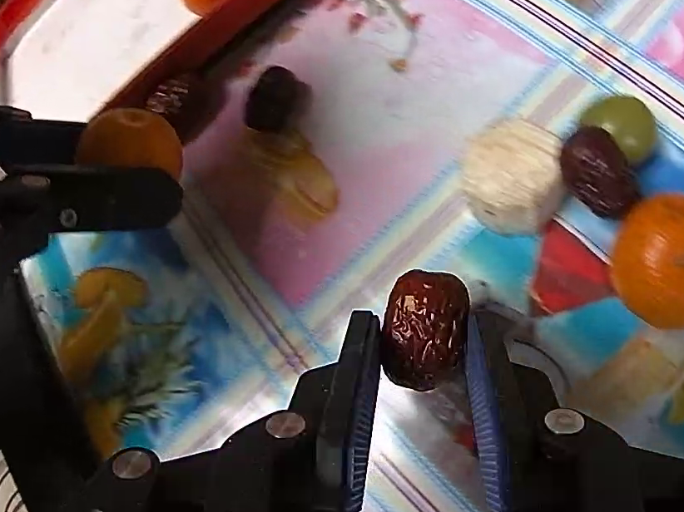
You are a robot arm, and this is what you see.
(1) Which half of the photo, left or right, would you crop off to get rid of the dark date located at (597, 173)?
Solution: right
(2) To slide the dark date away from the centre of the photo, which side of it should you push on, left or right?
Solution: left
